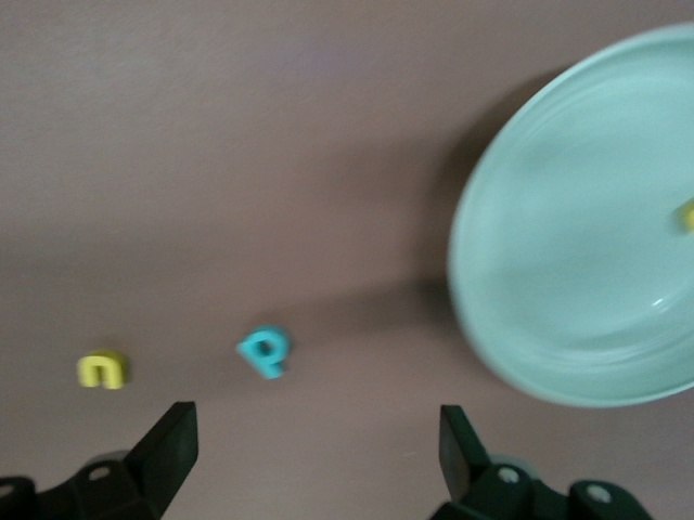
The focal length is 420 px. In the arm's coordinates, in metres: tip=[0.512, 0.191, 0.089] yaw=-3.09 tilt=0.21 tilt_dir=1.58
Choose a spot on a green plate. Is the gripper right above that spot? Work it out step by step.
Green plate: at (572, 254)
Spot straight below the gripper: (331, 311)
Error right in the image ~ 0.138 m
Error up in the image ~ 0.035 m
Image right, in the arm's axes = (cos(yaw), sin(yaw)) = (cos(-3.09), sin(-3.09)) = (-0.999, -0.052)
Image up, in the arm's axes = (-sin(yaw), cos(yaw)) = (0.052, -0.999)
Move = error right * image right + error up * image up = 0.138 * (-0.999, -0.052) + 0.035 * (0.052, -0.999) = (-0.136, -0.042) m
Target = tip + move = (0.512, 0.191) + (-0.136, -0.042) = (0.376, 0.149) m
Length of the move = sqrt((-0.136)**2 + (-0.042)**2) = 0.142 m
Lined up (within 0.02 m)? 0.142 >= 0.02, so no
